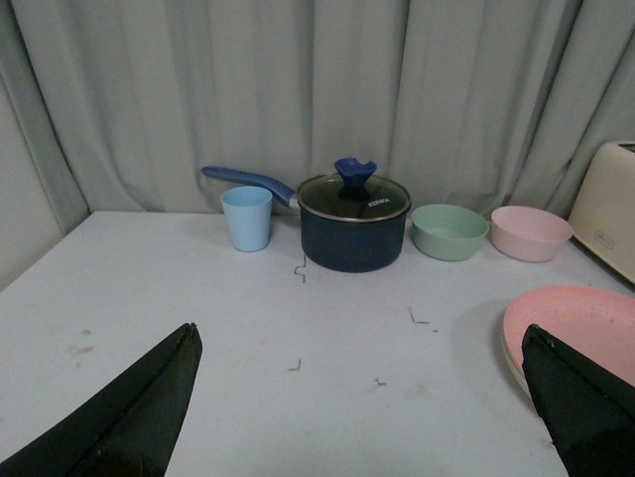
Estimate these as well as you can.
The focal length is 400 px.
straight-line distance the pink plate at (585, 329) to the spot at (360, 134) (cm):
39.8
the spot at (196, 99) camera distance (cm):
59.8
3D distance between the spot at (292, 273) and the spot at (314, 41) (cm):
32.3
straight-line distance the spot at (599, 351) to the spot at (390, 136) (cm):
39.2
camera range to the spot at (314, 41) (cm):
53.5
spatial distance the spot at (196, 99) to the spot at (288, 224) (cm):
24.9
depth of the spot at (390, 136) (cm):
61.4
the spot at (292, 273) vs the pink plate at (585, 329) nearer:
pink plate at (585, 329)
